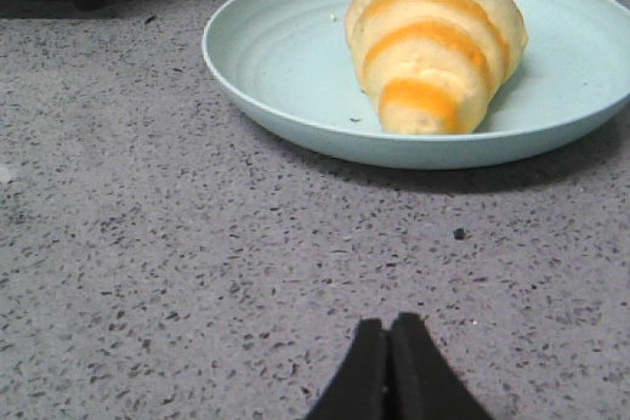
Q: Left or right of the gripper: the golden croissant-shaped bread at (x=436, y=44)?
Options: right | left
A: right
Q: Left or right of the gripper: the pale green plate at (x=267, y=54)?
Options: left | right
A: left
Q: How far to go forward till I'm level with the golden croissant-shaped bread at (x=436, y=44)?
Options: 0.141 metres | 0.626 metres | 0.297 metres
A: 0.141 metres
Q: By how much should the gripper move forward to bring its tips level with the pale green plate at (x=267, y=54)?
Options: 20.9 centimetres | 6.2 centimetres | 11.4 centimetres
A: 20.9 centimetres
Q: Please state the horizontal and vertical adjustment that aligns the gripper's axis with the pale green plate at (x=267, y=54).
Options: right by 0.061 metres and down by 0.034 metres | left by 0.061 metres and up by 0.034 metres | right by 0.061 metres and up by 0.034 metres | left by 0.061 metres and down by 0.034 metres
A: left by 0.061 metres and up by 0.034 metres
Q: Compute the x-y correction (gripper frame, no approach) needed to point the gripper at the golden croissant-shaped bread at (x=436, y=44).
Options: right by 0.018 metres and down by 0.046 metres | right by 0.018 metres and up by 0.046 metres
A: right by 0.018 metres and up by 0.046 metres
